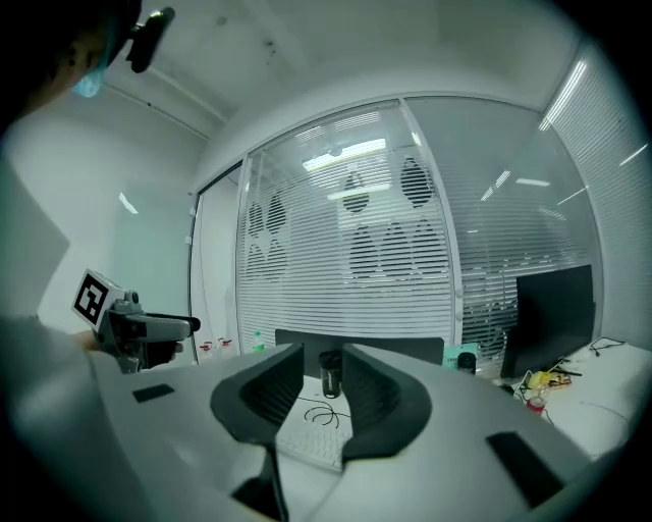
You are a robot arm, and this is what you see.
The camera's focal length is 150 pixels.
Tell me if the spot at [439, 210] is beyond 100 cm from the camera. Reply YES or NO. NO
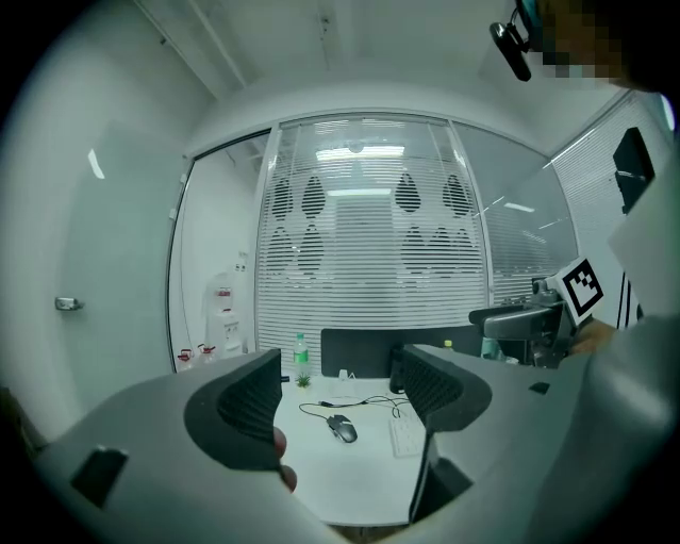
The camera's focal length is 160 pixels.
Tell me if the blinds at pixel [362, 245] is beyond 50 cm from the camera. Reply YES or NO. YES
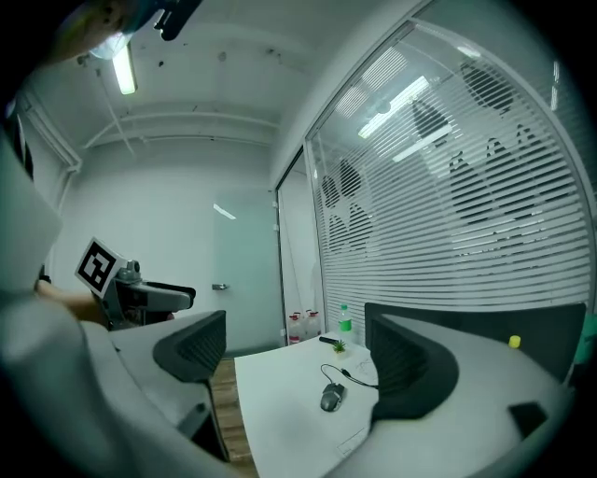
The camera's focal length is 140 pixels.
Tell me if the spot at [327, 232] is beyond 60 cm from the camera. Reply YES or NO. YES
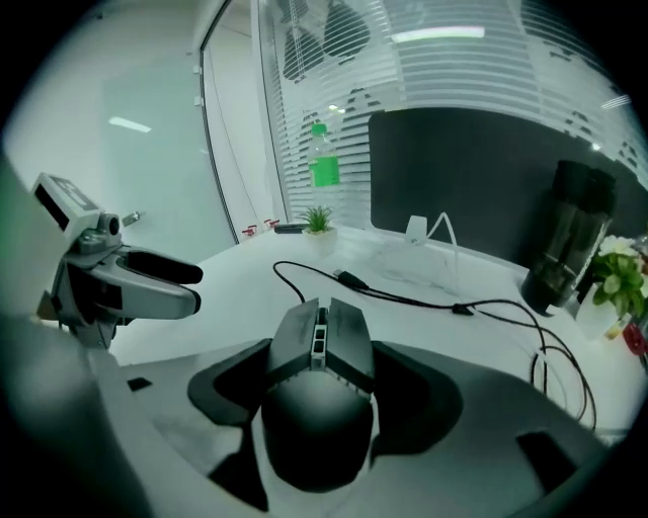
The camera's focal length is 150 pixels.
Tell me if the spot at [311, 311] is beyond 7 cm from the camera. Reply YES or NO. YES
